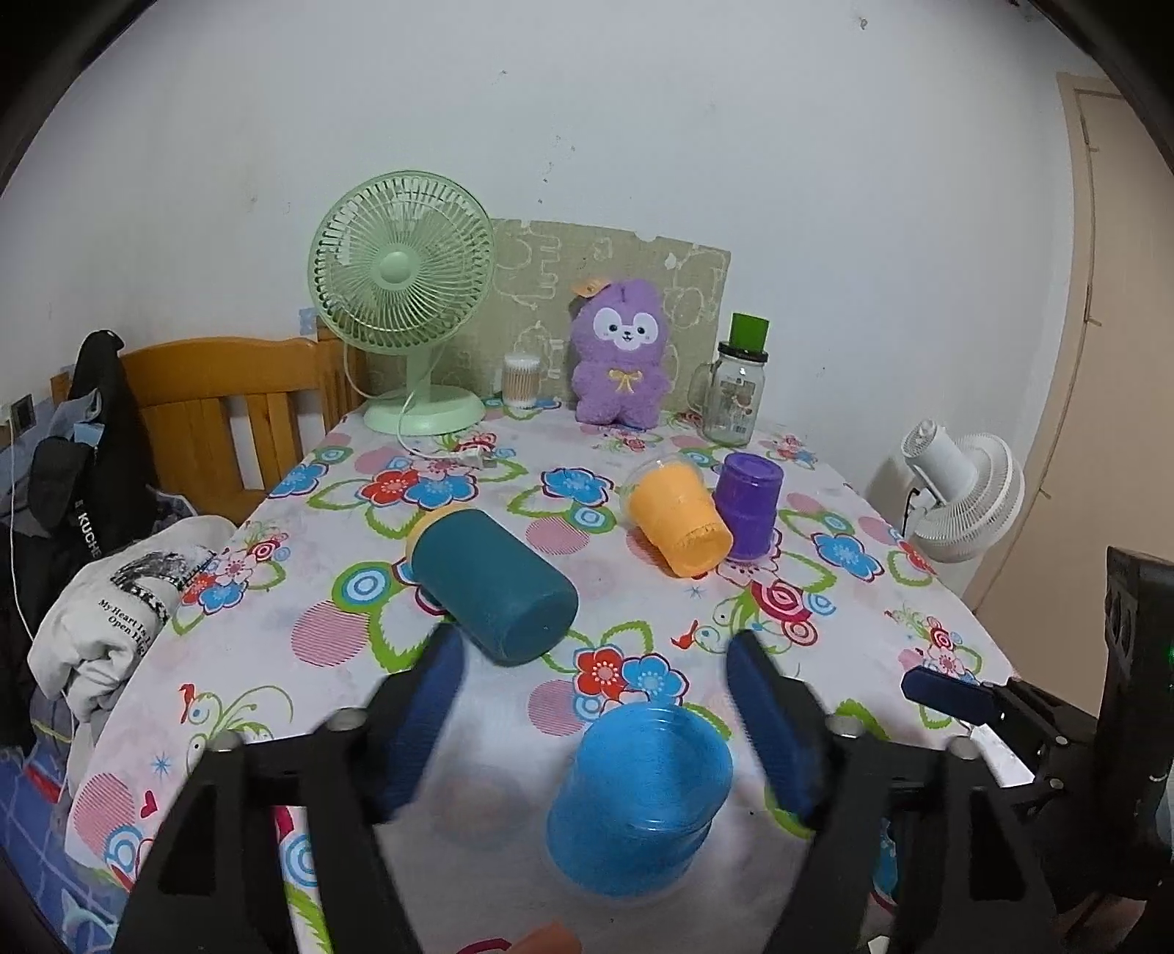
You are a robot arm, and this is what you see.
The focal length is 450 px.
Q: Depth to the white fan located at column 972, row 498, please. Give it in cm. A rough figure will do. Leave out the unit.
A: 62
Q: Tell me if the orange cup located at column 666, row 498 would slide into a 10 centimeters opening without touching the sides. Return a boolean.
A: True
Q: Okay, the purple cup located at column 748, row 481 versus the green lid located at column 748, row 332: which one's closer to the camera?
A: purple cup
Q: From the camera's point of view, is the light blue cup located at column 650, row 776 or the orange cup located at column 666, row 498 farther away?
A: orange cup
